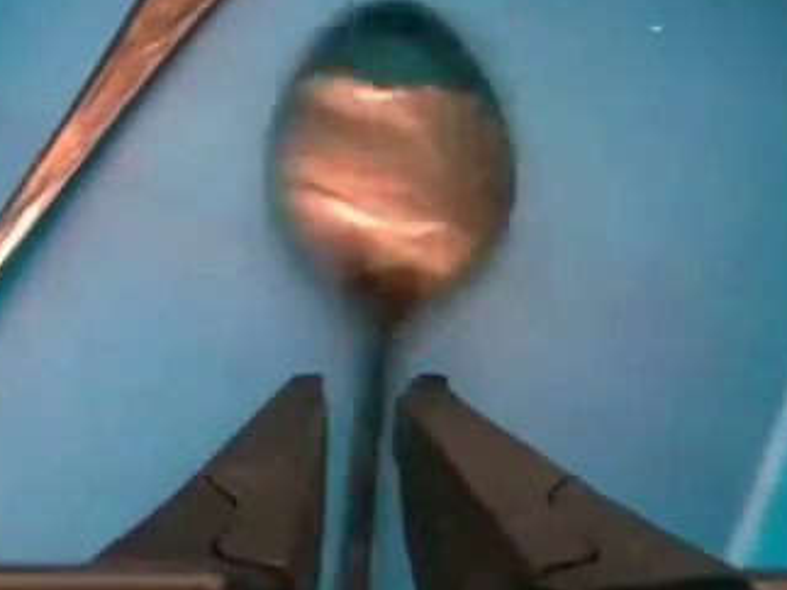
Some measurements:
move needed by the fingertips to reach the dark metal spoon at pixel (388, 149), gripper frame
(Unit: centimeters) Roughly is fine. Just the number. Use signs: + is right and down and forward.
[1, -3, 2]
